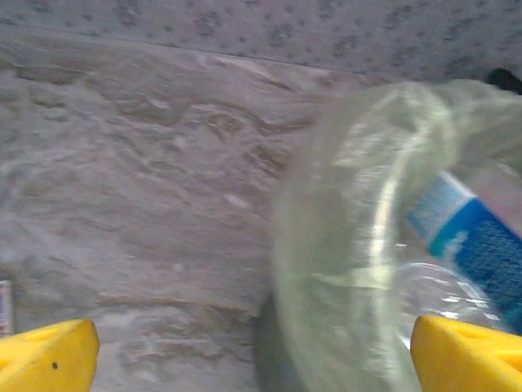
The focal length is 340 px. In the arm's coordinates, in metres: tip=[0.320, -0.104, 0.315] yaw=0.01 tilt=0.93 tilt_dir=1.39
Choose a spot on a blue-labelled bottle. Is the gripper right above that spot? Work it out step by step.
Blue-labelled bottle: at (479, 256)
Spot straight below the gripper: (181, 367)
Error right in the image ≈ 0.132 m
Error up in the image ≈ 0.047 m
Image right, in the arm's axes = (cos(yaw), sin(yaw)) = (cos(0.01), sin(0.01)) = (1.000, 0.010)
Image up, in the arm's axes = (-sin(yaw), cos(yaw)) = (-0.010, 1.000)
Move = error right × image right + error up × image up = 0.132 × (1.000, 0.010) + 0.047 × (-0.010, 1.000) = (0.132, 0.048) m
New position = tip + move = (0.320, -0.104) + (0.132, 0.048) = (0.452, -0.056) m
Distance to move = √(0.132² + 0.048²) = 0.140 m
Lined up (within 0.02 m)? 0.140 ≥ 0.02, so no
